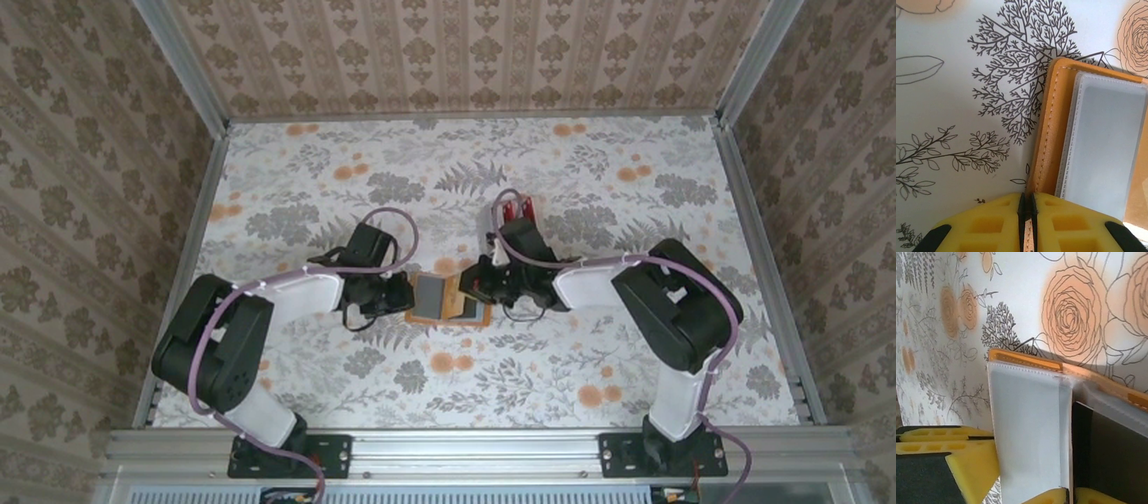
Point (915, 285) closer than 0.23 m to the lens?
1: No 2: Yes
1
farther from camera: point (1144, 421) than point (935, 479)?
1: Yes 2: No
2
Under 0.24 m from the camera, point (1096, 370)?
1: Yes 2: No
1
Quick one: point (1040, 447) nearer the lens than point (1002, 431)?
1: No 2: Yes
2
Point (1040, 447) from point (1144, 421), distance?
1: 0.116 m 2: 0.064 m
2
distance camera point (1080, 327)
1: 0.110 m 2: 0.048 m 3: 0.073 m 4: 0.166 m
1
For the log: distance between point (915, 285) and point (1096, 370)?
1: 0.259 m 2: 0.080 m 3: 0.144 m
1
